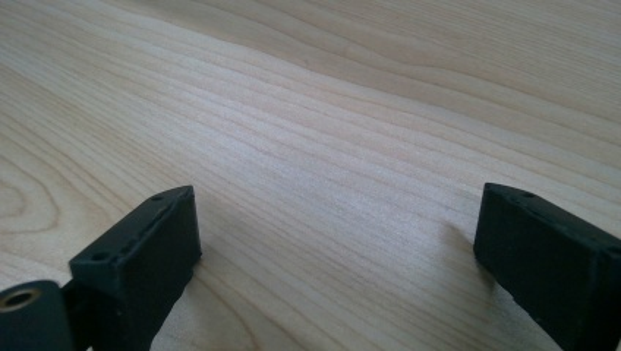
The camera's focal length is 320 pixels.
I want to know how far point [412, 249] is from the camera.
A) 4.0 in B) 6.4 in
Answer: A
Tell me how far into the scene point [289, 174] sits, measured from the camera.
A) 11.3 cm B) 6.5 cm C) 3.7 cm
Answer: A
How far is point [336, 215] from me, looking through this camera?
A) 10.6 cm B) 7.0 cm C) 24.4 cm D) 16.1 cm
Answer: A
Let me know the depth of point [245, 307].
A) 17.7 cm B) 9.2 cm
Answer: B
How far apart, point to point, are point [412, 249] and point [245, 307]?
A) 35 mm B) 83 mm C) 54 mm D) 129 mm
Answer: C
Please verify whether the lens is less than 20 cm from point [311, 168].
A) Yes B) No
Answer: A
